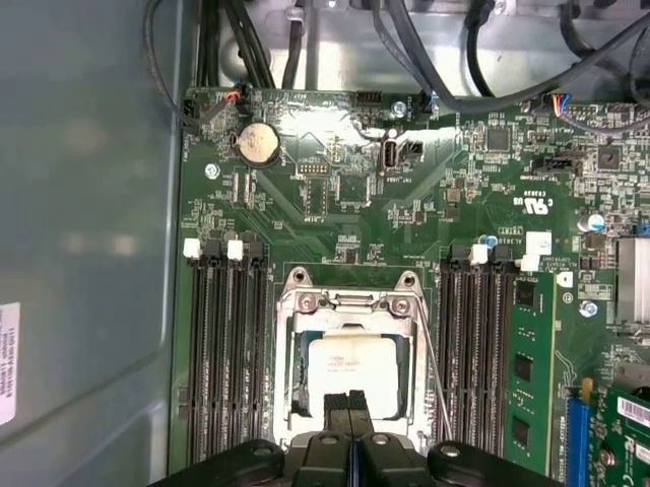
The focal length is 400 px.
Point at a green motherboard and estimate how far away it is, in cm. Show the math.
Position in the image: (502, 210)
Opposite edges: (176, 280), (615, 289)
Size in the image = sqrt((615 - 176)^2 + (289 - 280)^2) = 439 px
Physical size: about 22.4 cm
Distance from the camera = focal length * physical size / size in the image = 400 * 22.4 / 439 = 20.4 cm
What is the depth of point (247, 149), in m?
0.200
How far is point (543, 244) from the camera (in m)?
0.205
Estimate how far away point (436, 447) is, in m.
0.106
